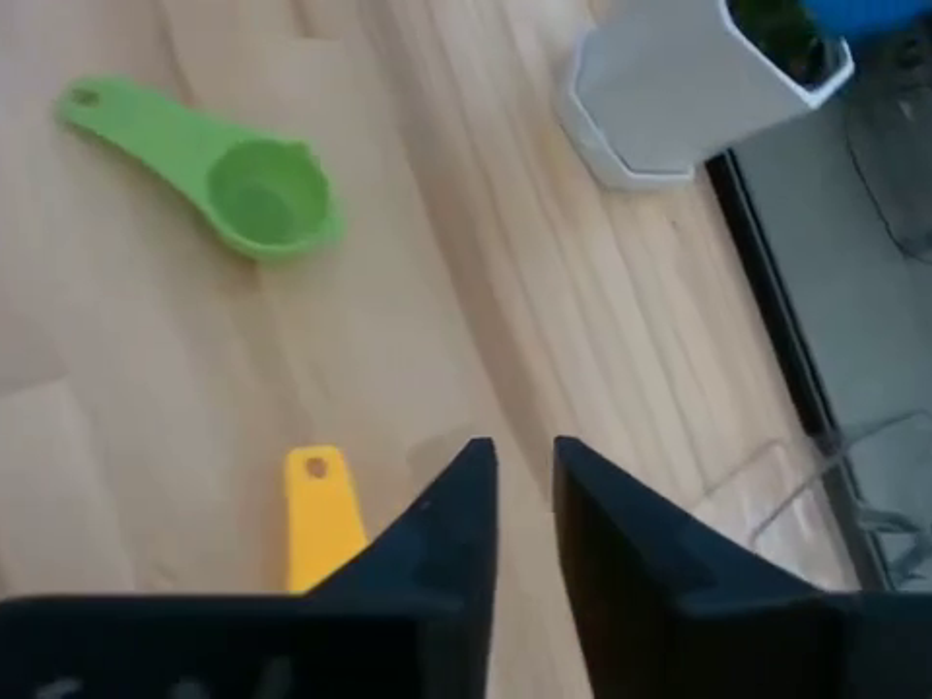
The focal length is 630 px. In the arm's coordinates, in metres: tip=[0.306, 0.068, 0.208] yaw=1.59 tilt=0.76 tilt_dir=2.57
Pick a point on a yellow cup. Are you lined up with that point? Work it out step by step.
Yellow cup: pixel (317, 513)
Where the gripper would land if lowered straight down: (280, 493)
Gap right in the picture ~ 0.016 m
Gap up in the picture ~ -0.009 m
Picture right, in the arm's axes = (cos(yaw), sin(yaw)) = (cos(1.59), sin(1.59)) = (-0.019, 1.000)
Picture up, in the arm's axes = (-sin(yaw), cos(yaw)) = (-1.000, -0.019)
Move = gap right * picture right + gap up * picture up = 0.016 * (-0.019, 1.000) + (-0.009) * (-1.000, -0.019) = (0.009, 0.016) m
Goal = tip + move = (0.306, 0.068) + (0.009, 0.016) = (0.315, 0.084) m
Length of the move = sqrt(0.009**2 + 0.016**2) = 0.018 m
Lined up (within 0.02 m)? 0.018 < 0.02, so yes
